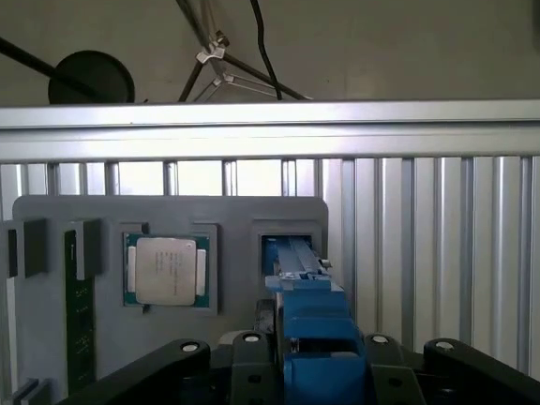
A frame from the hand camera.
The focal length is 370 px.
- Given 10 centimeters, is pixel 380,130 nearer the camera than that?
a) Yes
b) No
- b
- What is the depth value of the chip at 167,271?
a) 96.0 centimeters
b) 22.6 centimeters
c) 11.0 centimeters
d) 46.6 centimeters
- b
- Find the distance between pixel 142,342 and the camera.
a) 52.9 centimeters
b) 115.6 centimeters
c) 24.2 centimeters
- c
- depth of pixel 525,332
a) 2.5 centimeters
b) 5.4 centimeters
c) 11.6 centimeters
d) 25.0 centimeters
- d
- distance camera pixel 207,280
a) 43.4 centimeters
b) 80.9 centimeters
c) 23.3 centimeters
d) 151.0 centimeters
- c
- How far away does pixel 448,190 sit from the point where this was shot?
a) 11.5 centimeters
b) 5.4 centimeters
c) 24.5 centimeters
d) 52.3 centimeters
- c
